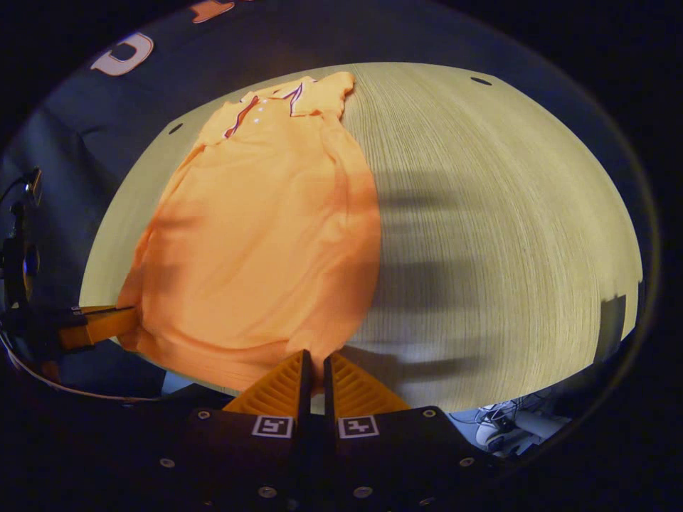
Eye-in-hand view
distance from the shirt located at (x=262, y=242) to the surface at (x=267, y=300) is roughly 0.058 metres
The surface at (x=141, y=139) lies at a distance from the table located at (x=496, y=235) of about 0.952 metres.
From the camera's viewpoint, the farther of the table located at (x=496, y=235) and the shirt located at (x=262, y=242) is the shirt.
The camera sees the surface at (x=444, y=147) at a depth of 0.193 metres.
